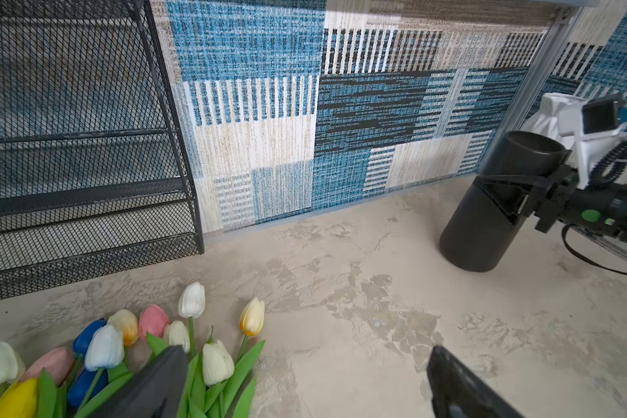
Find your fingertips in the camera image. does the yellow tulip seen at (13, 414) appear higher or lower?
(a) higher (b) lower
b
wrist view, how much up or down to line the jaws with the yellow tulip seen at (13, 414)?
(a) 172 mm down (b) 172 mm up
a
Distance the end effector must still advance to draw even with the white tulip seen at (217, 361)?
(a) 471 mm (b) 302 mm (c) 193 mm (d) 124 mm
d
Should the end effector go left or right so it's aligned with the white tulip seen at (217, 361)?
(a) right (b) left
b
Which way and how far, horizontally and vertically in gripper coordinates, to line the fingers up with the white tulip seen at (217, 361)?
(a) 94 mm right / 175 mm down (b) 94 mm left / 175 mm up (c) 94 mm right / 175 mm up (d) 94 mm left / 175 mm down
d
